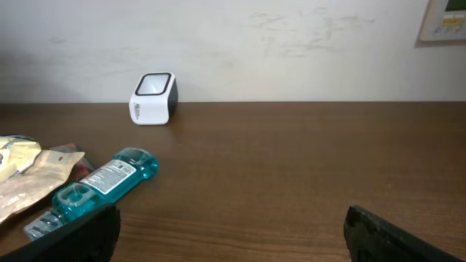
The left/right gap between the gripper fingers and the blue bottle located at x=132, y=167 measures 14.9cm left.
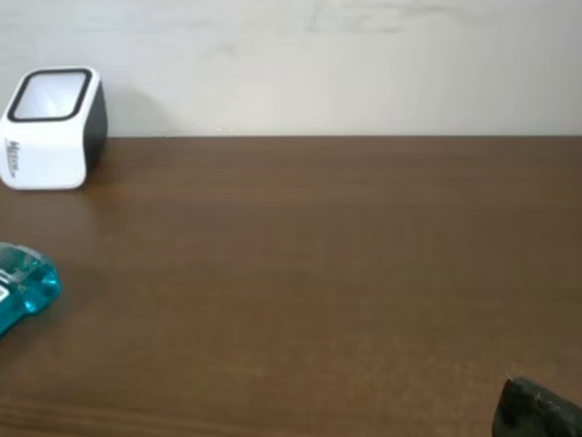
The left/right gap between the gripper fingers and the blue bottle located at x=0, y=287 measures 15.0cm left.
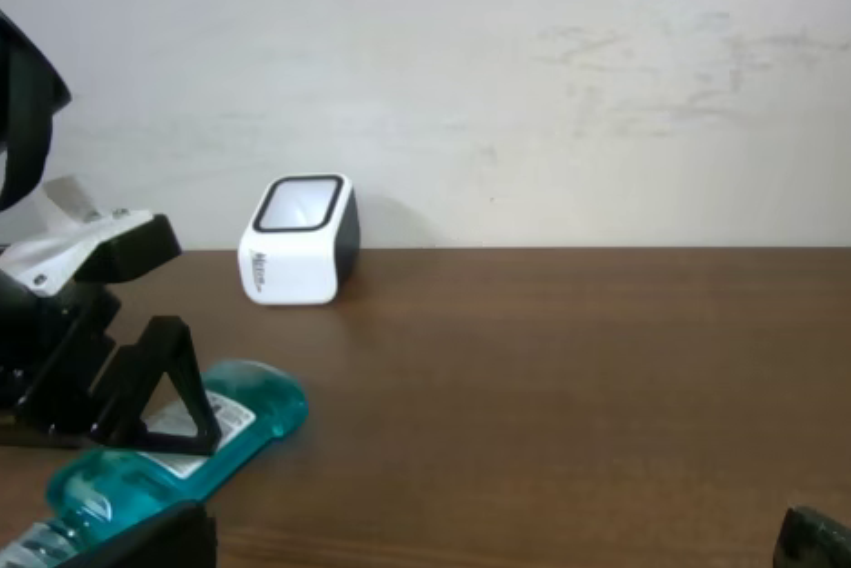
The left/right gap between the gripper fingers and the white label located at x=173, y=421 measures 17.6cm left.
